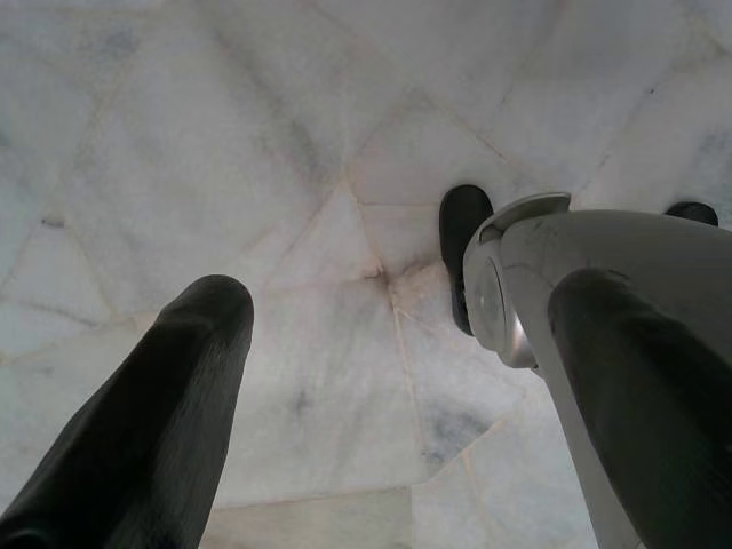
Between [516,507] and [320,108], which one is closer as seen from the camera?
[320,108]

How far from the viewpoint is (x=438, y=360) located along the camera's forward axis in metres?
0.608

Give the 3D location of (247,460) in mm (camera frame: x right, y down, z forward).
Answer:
(-172, 263, 651)

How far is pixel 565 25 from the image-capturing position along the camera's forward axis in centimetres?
52.8

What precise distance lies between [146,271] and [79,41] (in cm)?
29.1

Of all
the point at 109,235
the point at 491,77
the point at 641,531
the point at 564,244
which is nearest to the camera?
the point at 641,531

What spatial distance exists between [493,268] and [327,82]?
1.212ft

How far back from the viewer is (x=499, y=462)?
0.630 meters

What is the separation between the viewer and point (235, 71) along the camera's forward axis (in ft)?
1.822

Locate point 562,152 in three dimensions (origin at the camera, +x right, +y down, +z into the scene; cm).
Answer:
(23.2, -14.7, 55.5)

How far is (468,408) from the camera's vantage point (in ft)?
2.028

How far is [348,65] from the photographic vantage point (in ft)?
1.792

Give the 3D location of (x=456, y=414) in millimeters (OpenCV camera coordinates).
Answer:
(117, 189, 621)

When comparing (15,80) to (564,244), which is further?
(15,80)

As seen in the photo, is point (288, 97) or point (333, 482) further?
point (333, 482)

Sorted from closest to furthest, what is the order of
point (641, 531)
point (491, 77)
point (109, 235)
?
point (641, 531) < point (491, 77) < point (109, 235)

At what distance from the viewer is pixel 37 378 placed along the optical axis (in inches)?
25.17

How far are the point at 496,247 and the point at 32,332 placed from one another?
0.645 metres

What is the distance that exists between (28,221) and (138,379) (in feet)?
2.253

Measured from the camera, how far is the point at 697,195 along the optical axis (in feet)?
1.831

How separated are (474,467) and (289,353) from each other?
296mm

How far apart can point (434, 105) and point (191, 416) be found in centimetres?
54.2

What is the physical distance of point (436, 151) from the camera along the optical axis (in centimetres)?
56.0
